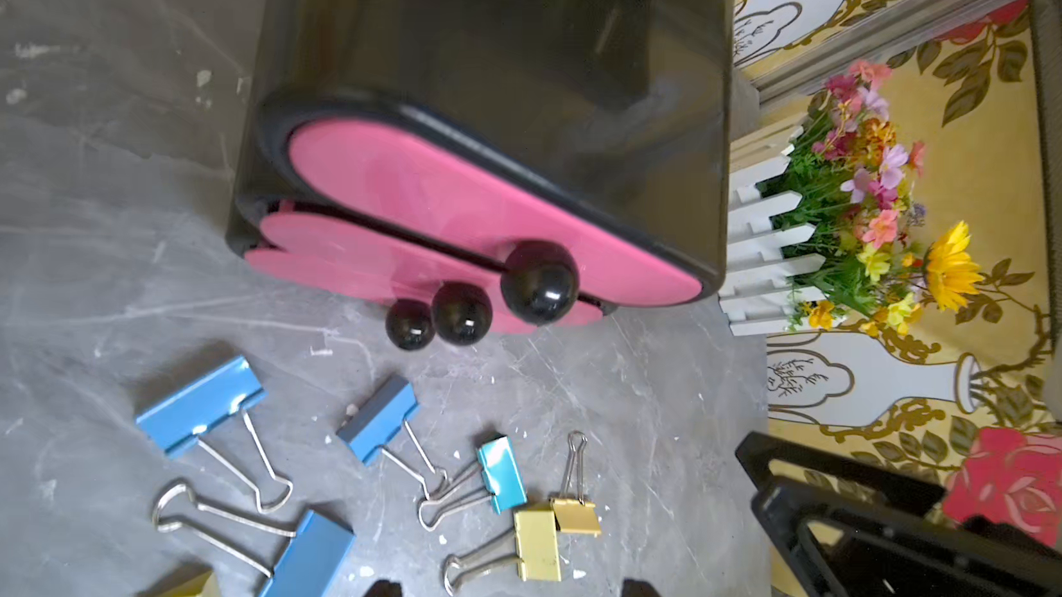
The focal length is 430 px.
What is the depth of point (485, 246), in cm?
16.8
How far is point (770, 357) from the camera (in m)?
0.678
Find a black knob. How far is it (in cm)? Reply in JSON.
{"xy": [460, 302], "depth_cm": 20.0}
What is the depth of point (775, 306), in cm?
50.7
